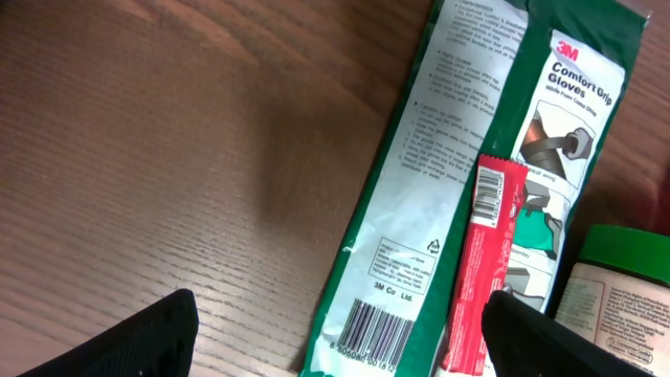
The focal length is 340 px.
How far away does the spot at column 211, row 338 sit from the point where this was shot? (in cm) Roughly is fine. ~19 centimeters.
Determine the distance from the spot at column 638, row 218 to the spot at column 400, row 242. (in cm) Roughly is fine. ~17 centimeters.
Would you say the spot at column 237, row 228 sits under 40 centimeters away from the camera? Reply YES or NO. YES.
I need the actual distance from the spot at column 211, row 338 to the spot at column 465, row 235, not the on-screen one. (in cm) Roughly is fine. ~16 centimeters.
